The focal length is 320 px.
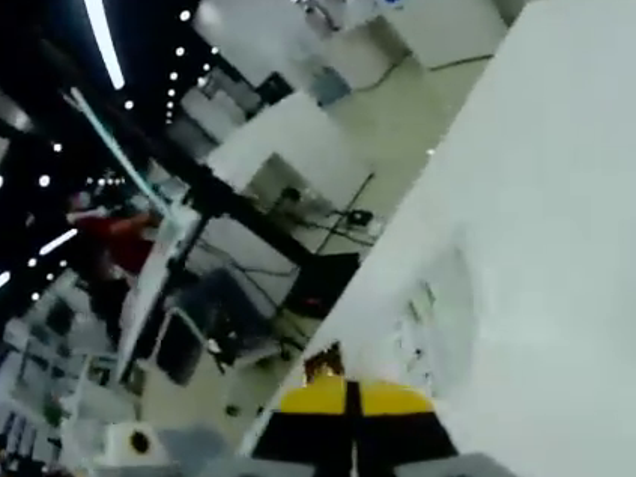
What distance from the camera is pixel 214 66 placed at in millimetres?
4145

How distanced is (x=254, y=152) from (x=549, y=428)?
1.724 metres

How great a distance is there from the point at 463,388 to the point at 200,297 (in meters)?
1.425

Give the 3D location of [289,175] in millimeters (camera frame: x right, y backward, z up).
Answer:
(-177, -1885, 382)

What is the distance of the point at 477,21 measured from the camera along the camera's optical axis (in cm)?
175.8

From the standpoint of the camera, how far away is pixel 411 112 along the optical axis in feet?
7.334

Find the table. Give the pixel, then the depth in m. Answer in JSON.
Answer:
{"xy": [609, 184], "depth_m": 0.191}

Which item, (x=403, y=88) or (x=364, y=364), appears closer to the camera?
(x=364, y=364)

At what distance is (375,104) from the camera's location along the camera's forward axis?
2.851m

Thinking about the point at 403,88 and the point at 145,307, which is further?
the point at 403,88

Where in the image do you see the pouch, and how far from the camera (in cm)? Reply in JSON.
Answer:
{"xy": [420, 324], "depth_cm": 27.6}

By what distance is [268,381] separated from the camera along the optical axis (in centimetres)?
154.5

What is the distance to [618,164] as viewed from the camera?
0.620ft

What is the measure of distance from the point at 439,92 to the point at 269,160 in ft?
4.668

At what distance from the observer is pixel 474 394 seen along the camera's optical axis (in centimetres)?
19.7

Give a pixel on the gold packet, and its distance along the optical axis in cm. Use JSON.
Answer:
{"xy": [324, 364], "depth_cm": 33.7}

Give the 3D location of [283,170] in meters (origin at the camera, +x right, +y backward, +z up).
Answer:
(-0.212, -1.857, 0.404)

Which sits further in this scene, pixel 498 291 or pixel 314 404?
pixel 498 291

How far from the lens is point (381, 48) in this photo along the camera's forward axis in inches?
117.65

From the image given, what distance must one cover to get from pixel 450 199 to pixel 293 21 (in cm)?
418.9
